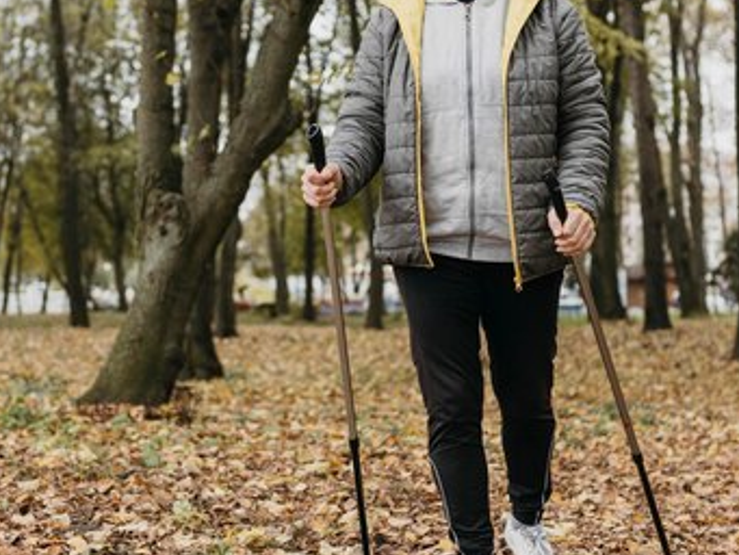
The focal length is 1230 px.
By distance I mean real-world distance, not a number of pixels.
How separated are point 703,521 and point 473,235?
2595mm

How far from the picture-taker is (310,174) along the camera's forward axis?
3878 millimetres

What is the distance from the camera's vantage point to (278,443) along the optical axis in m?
7.96

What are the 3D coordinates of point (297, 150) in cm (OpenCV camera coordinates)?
(-167, -297, 2862)

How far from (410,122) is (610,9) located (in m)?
18.0

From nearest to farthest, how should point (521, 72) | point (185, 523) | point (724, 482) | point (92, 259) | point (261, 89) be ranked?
point (521, 72) → point (185, 523) → point (724, 482) → point (261, 89) → point (92, 259)

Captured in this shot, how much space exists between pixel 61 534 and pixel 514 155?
8.38ft

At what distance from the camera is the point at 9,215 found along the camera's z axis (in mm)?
44643

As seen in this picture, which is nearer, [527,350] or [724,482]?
[527,350]

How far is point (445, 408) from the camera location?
13.2 ft

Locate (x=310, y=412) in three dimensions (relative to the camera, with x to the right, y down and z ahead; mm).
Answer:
(-469, 1077, 9831)

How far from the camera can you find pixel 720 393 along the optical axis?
11480mm

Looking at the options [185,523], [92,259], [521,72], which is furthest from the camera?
[92,259]

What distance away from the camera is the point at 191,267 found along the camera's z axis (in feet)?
29.5

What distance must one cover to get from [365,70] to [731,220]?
5682 cm

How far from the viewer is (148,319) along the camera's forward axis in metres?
9.00

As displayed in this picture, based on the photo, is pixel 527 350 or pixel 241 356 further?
pixel 241 356

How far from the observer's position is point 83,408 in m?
8.76

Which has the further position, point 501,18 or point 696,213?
point 696,213

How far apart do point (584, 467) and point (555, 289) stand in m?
3.54

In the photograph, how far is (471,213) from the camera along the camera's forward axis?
3955 millimetres

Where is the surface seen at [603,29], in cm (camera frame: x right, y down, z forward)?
(274, -292, 1458)

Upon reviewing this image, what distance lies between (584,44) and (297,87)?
22203 millimetres
